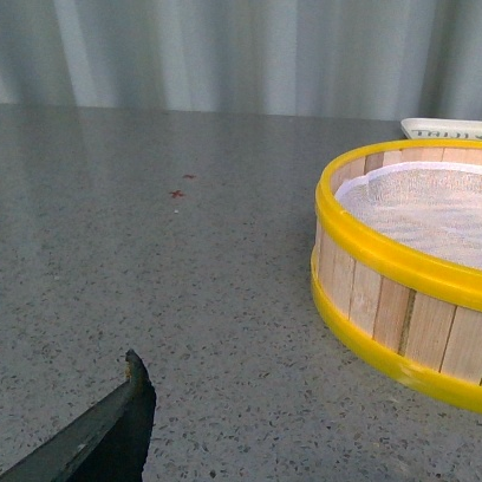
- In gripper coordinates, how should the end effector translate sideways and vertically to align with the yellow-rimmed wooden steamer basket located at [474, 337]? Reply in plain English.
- Move the gripper 6 cm right and 4 cm down.
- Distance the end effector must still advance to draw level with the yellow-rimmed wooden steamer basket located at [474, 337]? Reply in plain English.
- 8 cm or so.
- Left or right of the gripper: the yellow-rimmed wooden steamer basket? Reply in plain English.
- Going by the photo, right.
